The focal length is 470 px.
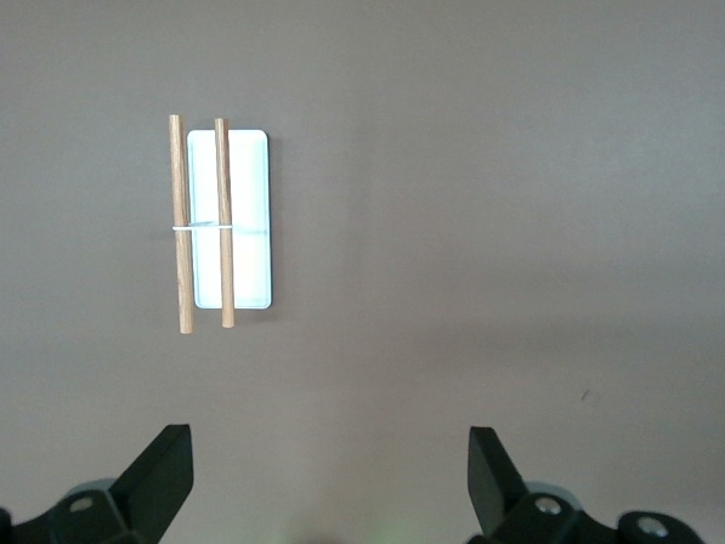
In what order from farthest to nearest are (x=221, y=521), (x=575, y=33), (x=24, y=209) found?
(x=221, y=521) > (x=24, y=209) > (x=575, y=33)

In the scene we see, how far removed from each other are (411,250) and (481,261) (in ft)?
0.32

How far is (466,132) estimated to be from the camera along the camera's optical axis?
62.2 centimetres

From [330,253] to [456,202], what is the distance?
182mm

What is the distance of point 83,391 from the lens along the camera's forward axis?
0.68m

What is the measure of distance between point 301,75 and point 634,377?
2.025 ft

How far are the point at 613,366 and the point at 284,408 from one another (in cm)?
47.1

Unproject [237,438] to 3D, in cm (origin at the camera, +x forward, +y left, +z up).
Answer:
(68.3, 18.3, -24.5)

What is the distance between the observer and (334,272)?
0.65 m

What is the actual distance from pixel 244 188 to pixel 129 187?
161mm

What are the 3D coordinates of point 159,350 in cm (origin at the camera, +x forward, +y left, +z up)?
(66.7, 29.0, -11.2)

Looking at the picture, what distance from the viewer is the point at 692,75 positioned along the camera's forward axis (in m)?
0.61

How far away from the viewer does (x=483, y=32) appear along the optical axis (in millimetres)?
605

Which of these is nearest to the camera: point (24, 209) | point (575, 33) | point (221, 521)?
point (575, 33)

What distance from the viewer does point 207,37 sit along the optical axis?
0.61 metres

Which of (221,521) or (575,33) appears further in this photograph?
(221,521)

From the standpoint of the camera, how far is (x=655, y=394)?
0.66 meters

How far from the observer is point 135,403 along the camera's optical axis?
679mm

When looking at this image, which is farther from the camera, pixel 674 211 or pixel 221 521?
pixel 221 521

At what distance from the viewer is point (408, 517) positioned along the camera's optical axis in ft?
2.28

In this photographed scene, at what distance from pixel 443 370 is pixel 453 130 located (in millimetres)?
329

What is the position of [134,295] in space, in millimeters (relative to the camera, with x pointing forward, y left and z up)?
(658, 322, -33)

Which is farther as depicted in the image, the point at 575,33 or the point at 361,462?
the point at 361,462
